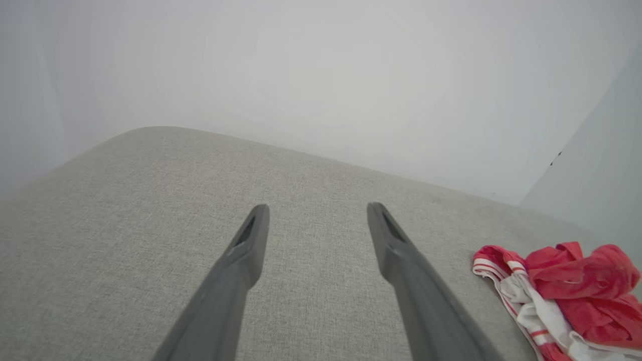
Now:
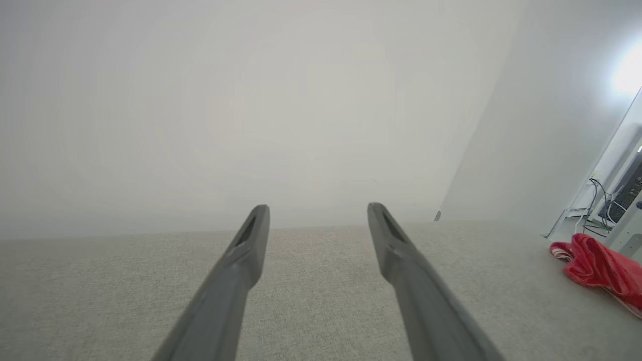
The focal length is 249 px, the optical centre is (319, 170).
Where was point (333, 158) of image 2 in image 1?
[429, 135]
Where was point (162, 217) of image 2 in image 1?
[305, 149]
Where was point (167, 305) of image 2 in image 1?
[332, 175]
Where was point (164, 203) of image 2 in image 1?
[309, 141]
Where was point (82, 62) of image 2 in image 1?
[292, 44]
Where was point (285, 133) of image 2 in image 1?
[397, 108]
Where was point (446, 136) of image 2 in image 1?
[536, 138]
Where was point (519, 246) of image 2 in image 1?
[577, 235]
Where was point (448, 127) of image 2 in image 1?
[541, 129]
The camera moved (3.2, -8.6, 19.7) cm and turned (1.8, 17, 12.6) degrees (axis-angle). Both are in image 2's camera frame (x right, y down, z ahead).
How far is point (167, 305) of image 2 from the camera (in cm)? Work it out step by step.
In image 1: (332, 175)
Lens distortion: small
Without the rotation = (332, 175) rotated by (-1.8, -17, -12.6) degrees = (259, 188)
Disparity in y = 188 - 305 = -117 px
Pixels from centre = 188 - 170 = 18 px
Depth = (focal length × move down - pixels from centre × move ahead) / disparity = (249 × (-8.6) - 18 × 19.7) / (-117) = (-2141.4 - 354.6) / (-117) = -2496 / (-117) = 21.3 cm
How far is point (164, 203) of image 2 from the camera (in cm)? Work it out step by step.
In image 1: (309, 141)
Lens distortion: small
Without the rotation = (309, 141) rotated by (-1.8, -17, -12.6) degrees = (227, 159)
Disparity in x = 227 - 164 = 63 px
Pixels from centre = 227 - 319 = -92 px
Depth = (focal length × move right - pixels from centre × move ahead) / disparity = (249 × 3.2 - (-92) × 19.7) / 63 = (796.8 - (-1812.4)) / 63 = 2609.2 / 63 = 41.4 cm
